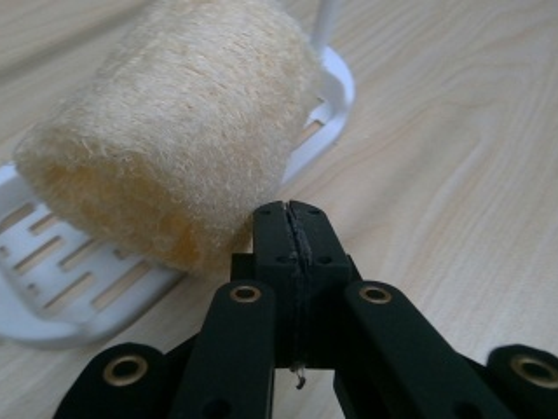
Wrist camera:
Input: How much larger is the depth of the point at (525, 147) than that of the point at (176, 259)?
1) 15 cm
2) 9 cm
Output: 2
